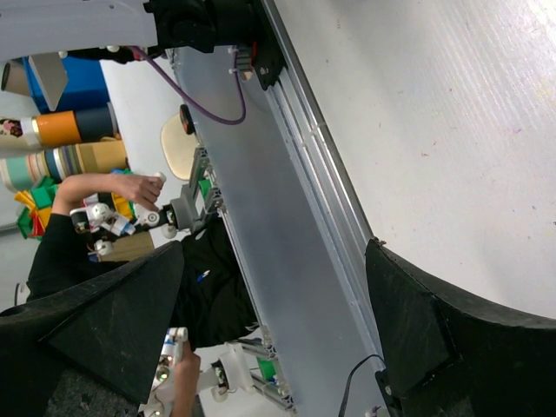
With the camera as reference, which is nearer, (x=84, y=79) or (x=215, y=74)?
(x=215, y=74)

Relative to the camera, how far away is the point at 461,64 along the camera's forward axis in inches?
9.50

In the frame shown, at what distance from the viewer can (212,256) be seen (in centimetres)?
108.3

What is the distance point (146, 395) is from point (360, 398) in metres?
0.47

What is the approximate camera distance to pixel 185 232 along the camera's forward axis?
123.6 centimetres

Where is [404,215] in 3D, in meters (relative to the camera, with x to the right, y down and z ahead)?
(0.115, 0.008, 0.328)

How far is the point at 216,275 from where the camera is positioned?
1074 millimetres

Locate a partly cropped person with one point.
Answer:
[62, 259]

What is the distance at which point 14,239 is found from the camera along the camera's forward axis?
87.75 inches

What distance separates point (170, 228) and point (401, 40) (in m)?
0.98

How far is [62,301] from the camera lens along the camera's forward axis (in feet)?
0.27

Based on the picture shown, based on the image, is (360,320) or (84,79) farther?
(84,79)

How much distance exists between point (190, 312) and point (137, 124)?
1.65 meters

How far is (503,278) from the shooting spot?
25.2 cm

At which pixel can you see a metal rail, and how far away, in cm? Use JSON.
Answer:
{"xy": [319, 168], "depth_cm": 44.2}

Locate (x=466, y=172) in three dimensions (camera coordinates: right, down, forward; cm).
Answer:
(13.8, -2.6, 25.9)

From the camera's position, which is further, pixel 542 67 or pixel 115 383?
pixel 542 67

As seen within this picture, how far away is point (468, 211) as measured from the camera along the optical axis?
0.27 metres

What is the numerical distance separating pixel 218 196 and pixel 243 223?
0.525 feet
